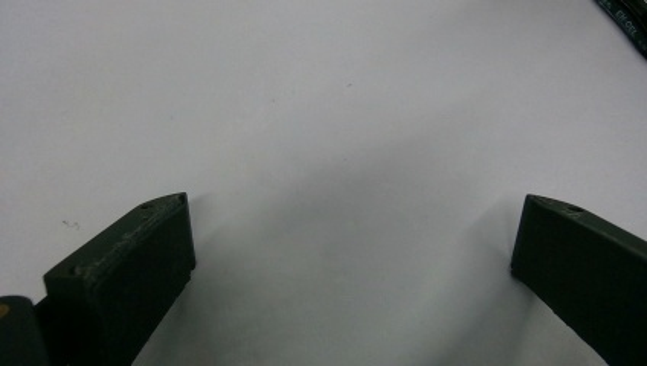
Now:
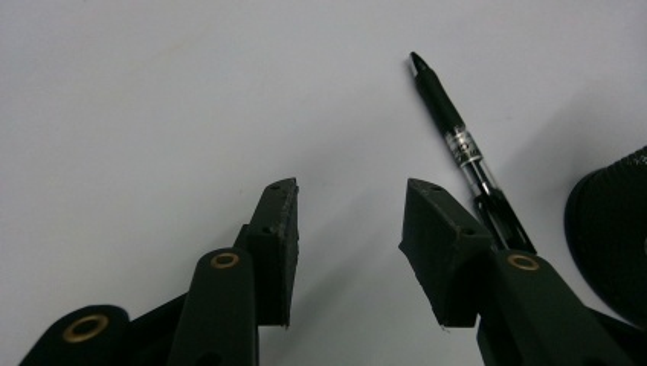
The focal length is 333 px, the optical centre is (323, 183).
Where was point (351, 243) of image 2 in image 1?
[464, 26]
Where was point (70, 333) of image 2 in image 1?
on the gripper
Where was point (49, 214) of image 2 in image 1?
out of view
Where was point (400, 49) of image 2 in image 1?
out of view
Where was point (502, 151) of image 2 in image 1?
out of view
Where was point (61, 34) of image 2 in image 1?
out of view
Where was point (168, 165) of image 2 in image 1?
out of view
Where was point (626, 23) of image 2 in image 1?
out of view
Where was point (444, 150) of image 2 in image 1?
out of view
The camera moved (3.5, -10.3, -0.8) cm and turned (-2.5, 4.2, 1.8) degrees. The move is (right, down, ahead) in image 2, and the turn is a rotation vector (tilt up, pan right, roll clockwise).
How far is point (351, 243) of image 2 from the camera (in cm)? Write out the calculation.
Match in image 1: (464, 26)
Lens distortion: small
With the camera's turn undone = (464, 26) rotated by (2.5, -4.2, -1.8) degrees = (434, 8)
Disparity in y = 8 - 243 = -235 px
Pixels from centre = 8 - 183 = -175 px
Depth = (focal length · move down - pixels from centre · move ahead) / disparity = (333 · (-10.3) - (-175) · (-0.8)) / (-235) = (-3429.9 - 140) / (-235) = -3569.9 / (-235) = 15.2 cm
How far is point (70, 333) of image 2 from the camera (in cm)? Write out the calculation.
Match in image 1: it moves with the camera, so can't triangulate
Depth ≈ 5.4 cm
